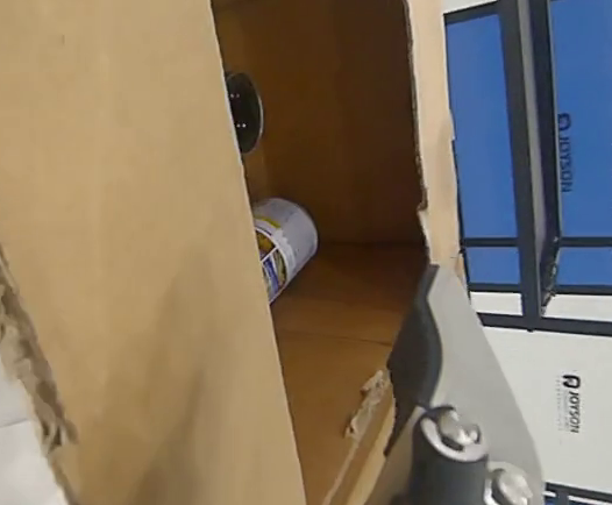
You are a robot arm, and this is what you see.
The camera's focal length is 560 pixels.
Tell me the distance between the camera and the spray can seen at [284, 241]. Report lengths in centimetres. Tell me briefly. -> Approximately 40.6 centimeters.
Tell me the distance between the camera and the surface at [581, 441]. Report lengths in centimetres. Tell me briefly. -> Approximately 354.4 centimeters.
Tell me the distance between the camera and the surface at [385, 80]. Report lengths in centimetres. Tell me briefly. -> Approximately 41.3 centimeters.
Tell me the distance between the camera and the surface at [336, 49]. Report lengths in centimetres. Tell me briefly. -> Approximately 41.1 centimeters.
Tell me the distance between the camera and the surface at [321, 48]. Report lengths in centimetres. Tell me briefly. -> Approximately 41.4 centimeters.
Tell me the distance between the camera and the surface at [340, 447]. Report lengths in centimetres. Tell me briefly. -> Approximately 27.5 centimeters.
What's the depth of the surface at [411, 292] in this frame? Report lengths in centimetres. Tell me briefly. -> Maybe 40.6 centimeters.
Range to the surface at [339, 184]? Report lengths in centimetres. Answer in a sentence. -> It's 46.6 centimeters away.
